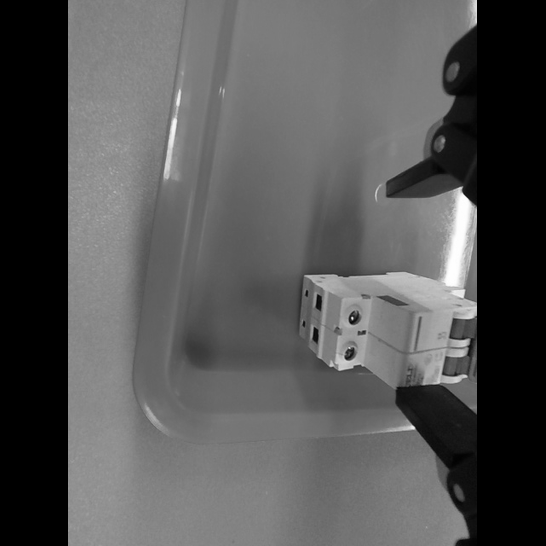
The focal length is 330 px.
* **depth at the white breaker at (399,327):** 138 mm
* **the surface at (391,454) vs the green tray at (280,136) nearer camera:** the green tray at (280,136)
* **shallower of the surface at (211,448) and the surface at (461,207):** the surface at (211,448)
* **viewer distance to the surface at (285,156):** 174 mm
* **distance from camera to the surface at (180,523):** 175 mm
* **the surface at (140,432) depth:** 162 mm
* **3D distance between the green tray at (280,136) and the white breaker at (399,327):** 111 mm
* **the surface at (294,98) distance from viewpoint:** 173 mm
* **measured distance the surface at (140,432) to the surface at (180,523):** 59 mm
